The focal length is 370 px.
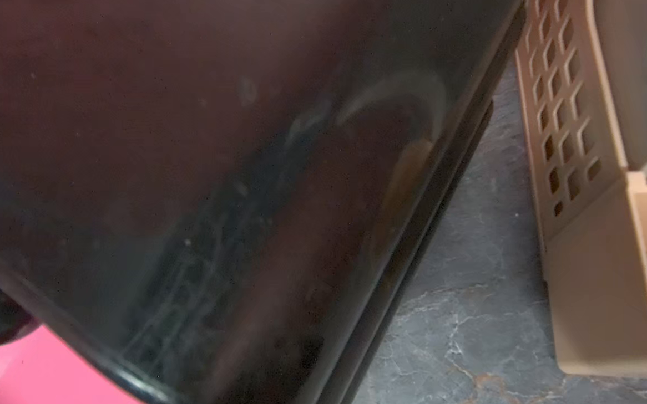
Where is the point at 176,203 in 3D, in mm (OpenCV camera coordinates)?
(-30, 1, 76)

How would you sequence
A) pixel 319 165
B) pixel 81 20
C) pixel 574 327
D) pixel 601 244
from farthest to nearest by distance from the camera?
pixel 574 327 > pixel 601 244 > pixel 81 20 > pixel 319 165

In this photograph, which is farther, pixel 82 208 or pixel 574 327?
pixel 574 327

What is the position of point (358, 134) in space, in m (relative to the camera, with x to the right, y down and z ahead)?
(0.008, -0.015, 0.091)

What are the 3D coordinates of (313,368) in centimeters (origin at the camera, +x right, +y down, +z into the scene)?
(-0.2, 3.4, 7.9)

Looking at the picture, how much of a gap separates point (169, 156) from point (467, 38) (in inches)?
3.56

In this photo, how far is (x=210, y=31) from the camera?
0.319 ft

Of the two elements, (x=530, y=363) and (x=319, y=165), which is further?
(x=530, y=363)

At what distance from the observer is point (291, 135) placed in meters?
0.084

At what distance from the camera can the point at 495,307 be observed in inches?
8.93

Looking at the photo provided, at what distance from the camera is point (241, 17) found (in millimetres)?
98

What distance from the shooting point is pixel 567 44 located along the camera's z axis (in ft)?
0.700

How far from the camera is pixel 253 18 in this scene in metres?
0.097

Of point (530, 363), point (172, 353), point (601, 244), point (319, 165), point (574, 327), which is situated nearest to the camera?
point (172, 353)

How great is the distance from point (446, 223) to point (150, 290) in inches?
8.64

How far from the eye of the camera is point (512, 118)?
27.8 centimetres

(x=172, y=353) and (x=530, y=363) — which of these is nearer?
(x=172, y=353)

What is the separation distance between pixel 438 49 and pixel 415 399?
18.2 cm

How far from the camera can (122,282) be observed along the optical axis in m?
0.069

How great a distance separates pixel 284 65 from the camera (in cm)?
9.0

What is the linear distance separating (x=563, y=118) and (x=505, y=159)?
0.052m

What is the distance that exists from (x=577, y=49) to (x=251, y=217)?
0.672 feet

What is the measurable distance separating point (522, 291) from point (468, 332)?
0.136 ft
